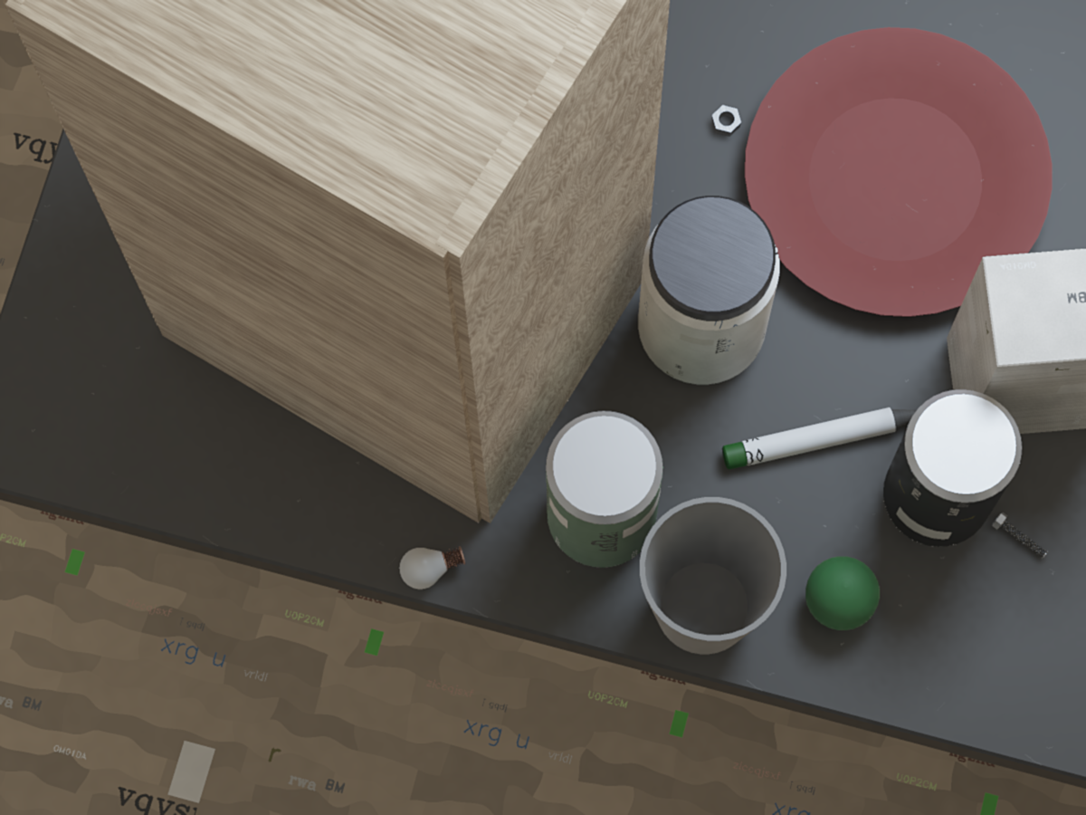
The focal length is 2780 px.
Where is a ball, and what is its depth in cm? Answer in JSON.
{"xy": [842, 593], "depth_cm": 163.1}
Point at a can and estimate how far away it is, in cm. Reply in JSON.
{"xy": [951, 467], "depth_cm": 156.9}
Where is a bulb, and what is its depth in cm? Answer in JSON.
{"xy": [427, 566], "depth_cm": 165.7}
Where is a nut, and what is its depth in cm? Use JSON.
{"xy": [729, 113], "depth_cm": 175.3}
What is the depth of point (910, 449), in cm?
157.4
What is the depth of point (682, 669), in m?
1.663
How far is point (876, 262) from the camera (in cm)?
172.6
